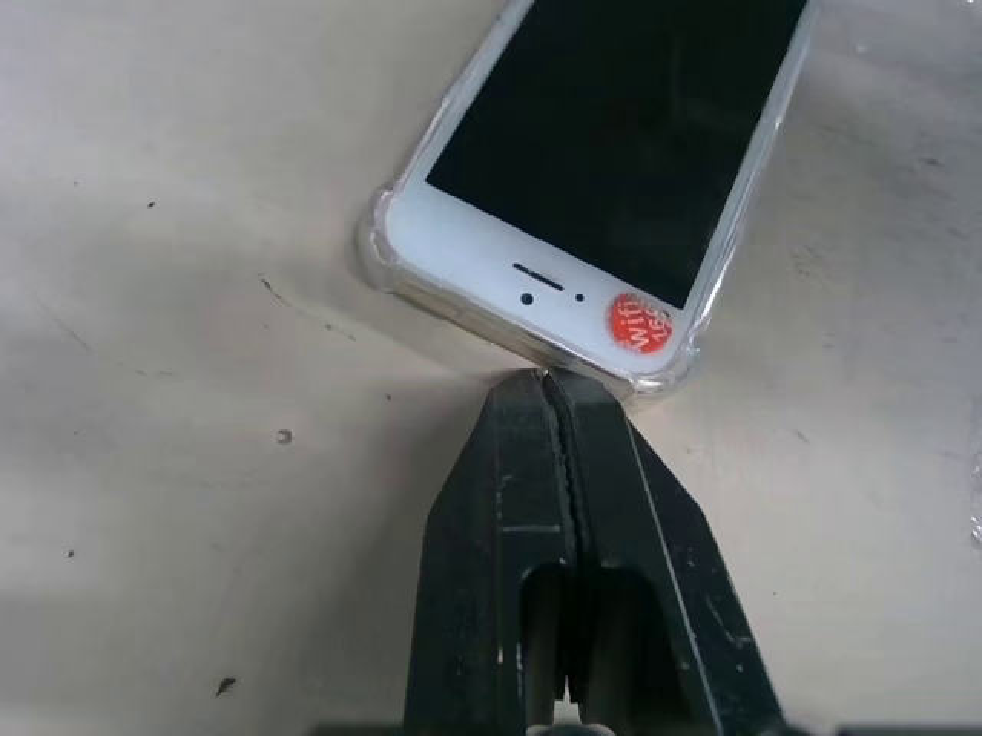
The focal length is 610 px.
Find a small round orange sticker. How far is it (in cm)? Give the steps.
Pixel: (639, 324)
Opposite edges: (607, 310), (667, 340)
Size in pixels = √((667 - 607)² + (340 - 310)²) = 67 px
Physical size ≈ 1.1 cm
Distance from the camera = focal length × physical size / size in pixels = 610 × 1.1 / 67 = 10.0 cm
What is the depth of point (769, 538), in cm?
10.0
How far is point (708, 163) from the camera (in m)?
0.113
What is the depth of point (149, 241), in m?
0.104
